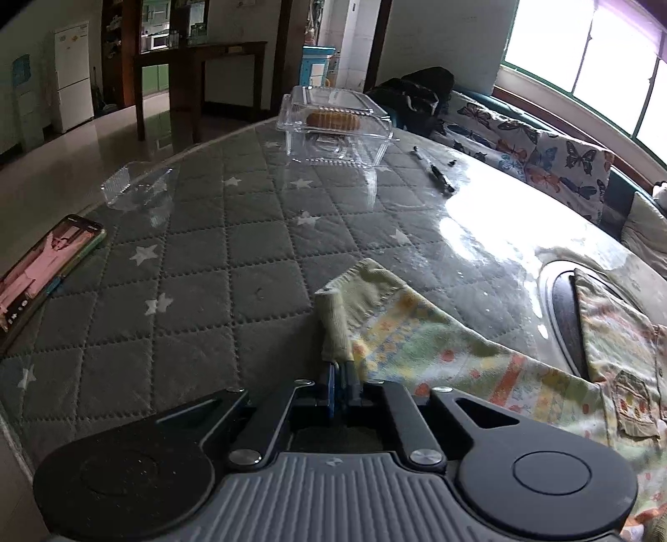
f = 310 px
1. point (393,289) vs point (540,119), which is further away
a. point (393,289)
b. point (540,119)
b.
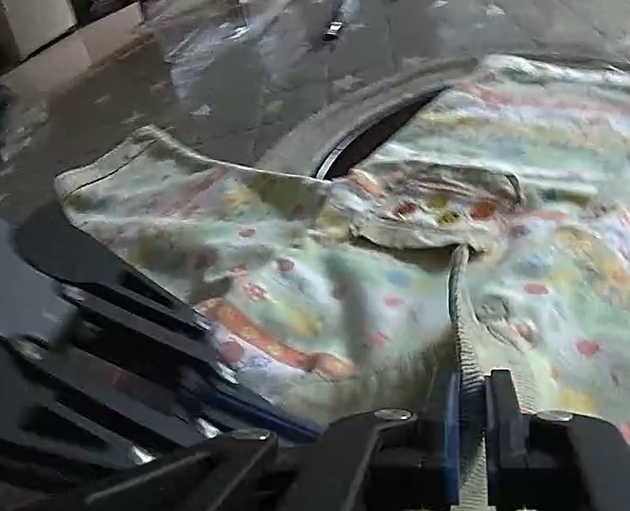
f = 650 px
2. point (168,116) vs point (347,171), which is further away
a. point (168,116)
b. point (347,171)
a.
